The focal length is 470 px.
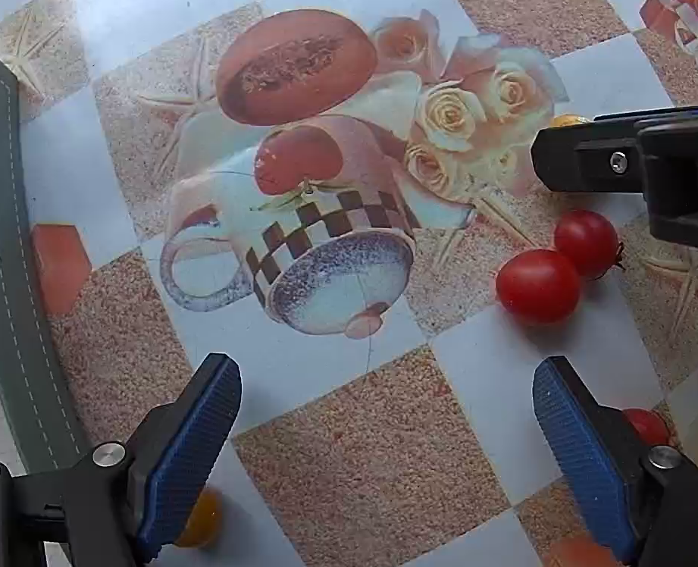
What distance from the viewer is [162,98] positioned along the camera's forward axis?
0.137 m

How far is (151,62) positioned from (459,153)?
0.109 meters

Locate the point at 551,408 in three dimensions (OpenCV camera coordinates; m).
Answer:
(0.048, 0.031, 0.102)

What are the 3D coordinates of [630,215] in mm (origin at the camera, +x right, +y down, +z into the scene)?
(97, -22, 139)

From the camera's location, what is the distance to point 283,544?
0.426ft

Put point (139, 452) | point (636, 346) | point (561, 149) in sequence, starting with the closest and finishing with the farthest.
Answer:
1. point (139, 452)
2. point (561, 149)
3. point (636, 346)

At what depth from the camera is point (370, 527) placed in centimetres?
13.1

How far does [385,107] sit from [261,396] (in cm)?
9.6

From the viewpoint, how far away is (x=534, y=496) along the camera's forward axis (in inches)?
5.20

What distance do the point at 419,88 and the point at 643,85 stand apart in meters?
0.092

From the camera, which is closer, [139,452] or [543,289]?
[139,452]

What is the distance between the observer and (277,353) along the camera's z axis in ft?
0.439

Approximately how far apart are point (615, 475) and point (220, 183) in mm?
127

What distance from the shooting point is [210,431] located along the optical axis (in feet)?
0.316

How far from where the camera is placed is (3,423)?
12.4 cm

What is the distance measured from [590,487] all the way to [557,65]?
0.138m

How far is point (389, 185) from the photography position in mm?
137

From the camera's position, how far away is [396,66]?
0.140 metres

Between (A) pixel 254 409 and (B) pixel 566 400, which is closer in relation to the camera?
(B) pixel 566 400

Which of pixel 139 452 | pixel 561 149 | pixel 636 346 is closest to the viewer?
pixel 139 452

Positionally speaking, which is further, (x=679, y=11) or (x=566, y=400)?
(x=679, y=11)

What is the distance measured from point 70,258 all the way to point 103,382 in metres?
0.041

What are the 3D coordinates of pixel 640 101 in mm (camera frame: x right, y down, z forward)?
(110, -67, 142)
